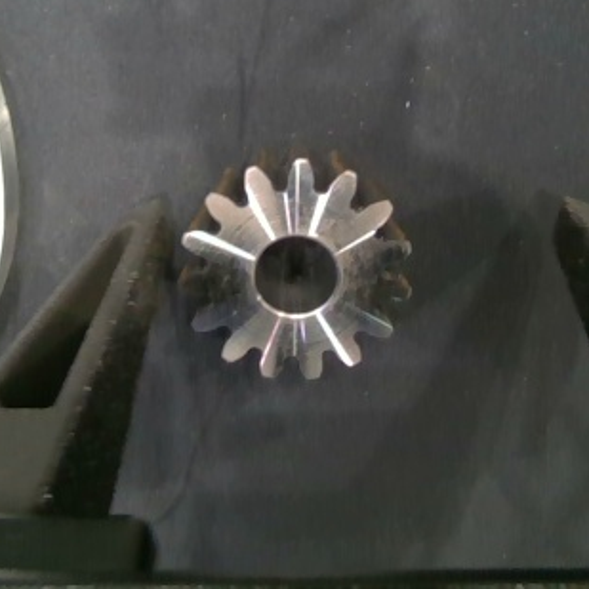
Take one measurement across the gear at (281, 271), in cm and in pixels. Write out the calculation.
True size ≈ 3.3 cm
Edge pixels: (214, 279), (404, 257)
Size in pixels = √((404 − 214)² + (279 − 257)²) = 191 px
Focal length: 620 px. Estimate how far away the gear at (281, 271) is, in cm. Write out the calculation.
Depth = focal length × true size / size in pixels = 620 × 3.3 / 191 = 10.7 cm
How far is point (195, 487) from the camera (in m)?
0.15
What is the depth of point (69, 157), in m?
0.13
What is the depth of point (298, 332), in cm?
11.2
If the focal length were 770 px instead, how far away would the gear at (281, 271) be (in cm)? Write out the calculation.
Depth = focal length × true size / size in pixels = 770 × 3.3 / 191 = 13.3 cm
